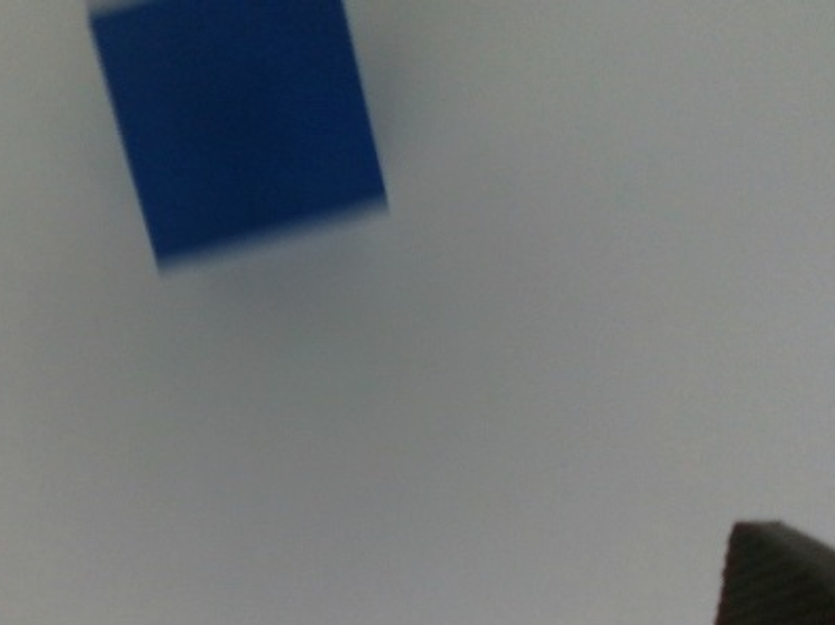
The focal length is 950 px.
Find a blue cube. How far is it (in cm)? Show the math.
Location: (238, 127)
Endpoints: (122, 139), (357, 75)
Size in pixels = sqrt((357 - 122)**2 + (139 - 75)**2) = 244 px
Real size ~ 4.8 cm
Depth = focal length * real size / size in pixels = 950 * 4.8 / 244 = 18.7 cm
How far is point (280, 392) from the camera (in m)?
0.254
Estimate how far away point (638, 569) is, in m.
0.270
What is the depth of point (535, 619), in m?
0.273
